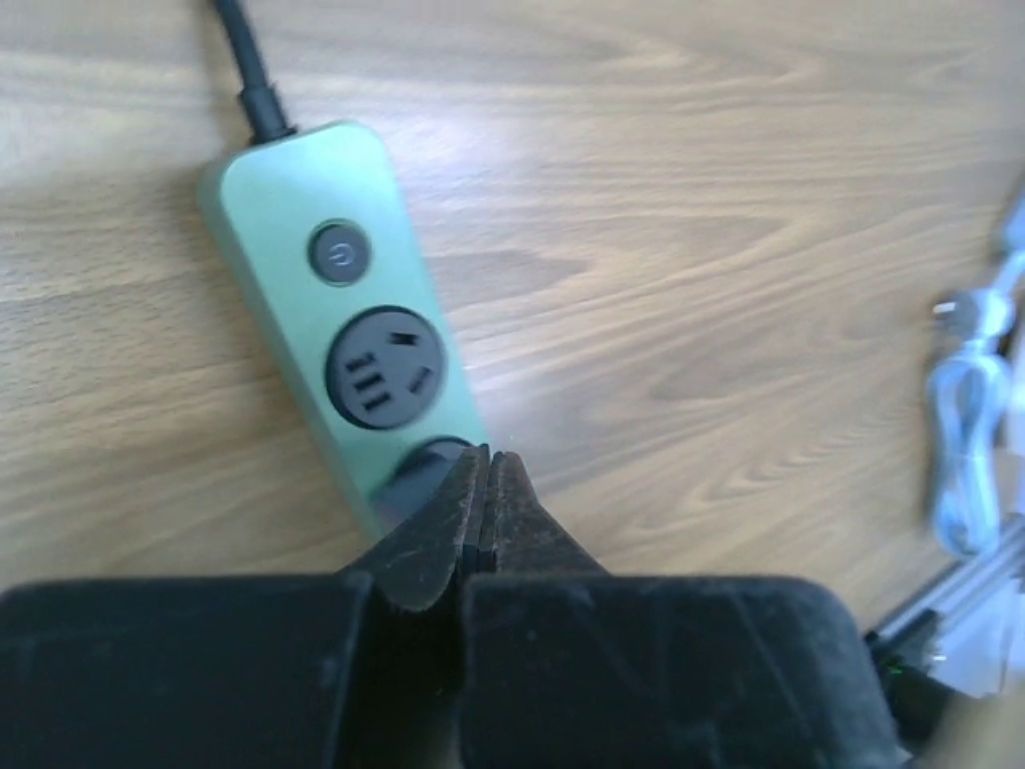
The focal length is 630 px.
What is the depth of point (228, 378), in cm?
18.5
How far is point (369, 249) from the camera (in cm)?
16.4
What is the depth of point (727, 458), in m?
0.34
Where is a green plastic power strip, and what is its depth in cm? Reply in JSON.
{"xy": [273, 196], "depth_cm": 15.1}
